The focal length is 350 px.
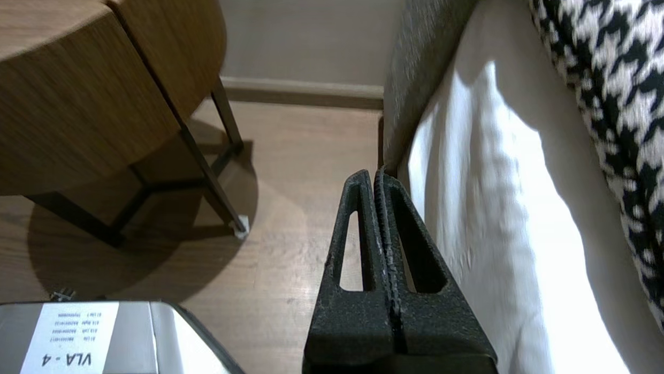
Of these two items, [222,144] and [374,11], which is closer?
[374,11]

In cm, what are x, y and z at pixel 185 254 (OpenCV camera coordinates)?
(-31.2, 14.3, 73.3)

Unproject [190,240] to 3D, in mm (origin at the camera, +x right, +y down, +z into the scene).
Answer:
(-308, 116, 749)

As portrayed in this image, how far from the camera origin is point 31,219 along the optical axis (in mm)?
760

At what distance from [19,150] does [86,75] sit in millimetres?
85

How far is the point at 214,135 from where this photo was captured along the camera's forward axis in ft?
2.913

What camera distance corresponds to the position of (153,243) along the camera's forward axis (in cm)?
74.4

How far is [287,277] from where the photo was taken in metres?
0.711

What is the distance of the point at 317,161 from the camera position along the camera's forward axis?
0.855m

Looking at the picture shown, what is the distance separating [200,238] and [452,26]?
639 mm

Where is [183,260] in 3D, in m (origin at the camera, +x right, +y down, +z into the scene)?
(-0.313, 0.154, 0.726)

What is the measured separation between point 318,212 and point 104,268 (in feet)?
1.512

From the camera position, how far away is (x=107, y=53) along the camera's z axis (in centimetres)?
28.0

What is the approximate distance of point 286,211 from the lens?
2.584 ft

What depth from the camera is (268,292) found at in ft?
2.279

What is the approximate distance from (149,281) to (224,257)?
155 mm

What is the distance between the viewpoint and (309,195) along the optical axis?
0.808 meters

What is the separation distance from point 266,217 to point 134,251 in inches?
11.21

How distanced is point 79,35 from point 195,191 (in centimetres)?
57.8
